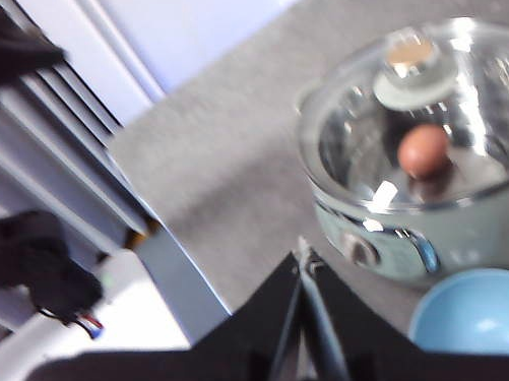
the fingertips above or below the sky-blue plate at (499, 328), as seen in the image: above
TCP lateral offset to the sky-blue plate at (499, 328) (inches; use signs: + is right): 6.3
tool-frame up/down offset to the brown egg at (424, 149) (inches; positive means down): 2.6
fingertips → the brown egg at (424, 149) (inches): 13.0
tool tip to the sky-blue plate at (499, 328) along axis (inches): 7.4
